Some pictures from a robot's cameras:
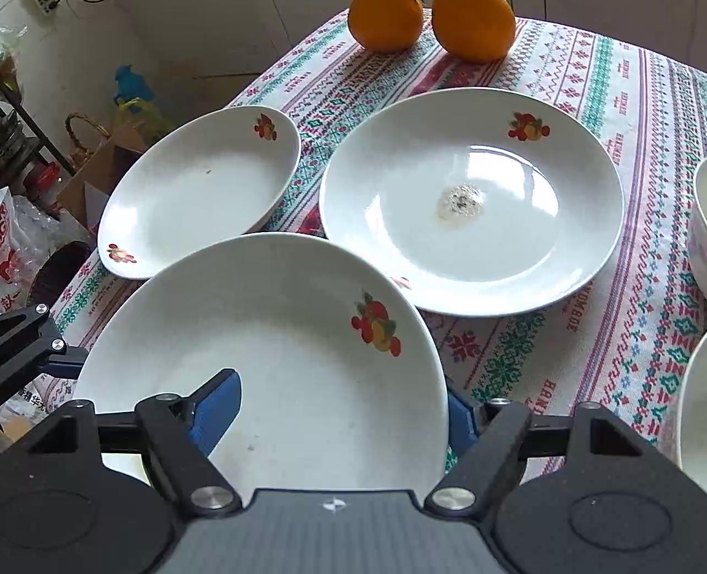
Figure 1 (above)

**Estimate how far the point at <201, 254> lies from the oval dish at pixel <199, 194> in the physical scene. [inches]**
6.8 in.

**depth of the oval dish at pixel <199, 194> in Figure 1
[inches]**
12.7 in.

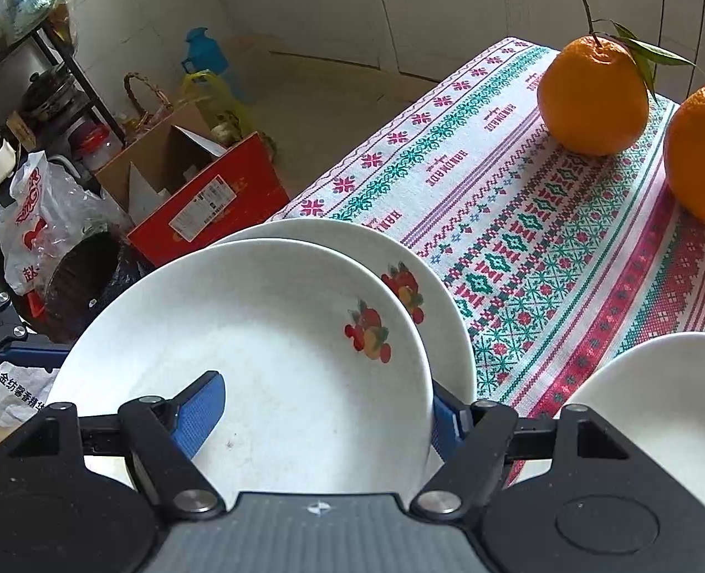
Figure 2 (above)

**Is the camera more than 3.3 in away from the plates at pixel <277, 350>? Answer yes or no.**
Yes.

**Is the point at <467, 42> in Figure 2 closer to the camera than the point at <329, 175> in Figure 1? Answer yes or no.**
No.

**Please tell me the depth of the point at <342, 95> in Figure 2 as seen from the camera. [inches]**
53.5 in.

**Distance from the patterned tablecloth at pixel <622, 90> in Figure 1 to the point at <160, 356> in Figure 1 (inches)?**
16.3 in.

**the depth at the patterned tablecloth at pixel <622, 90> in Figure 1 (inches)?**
11.2 in.

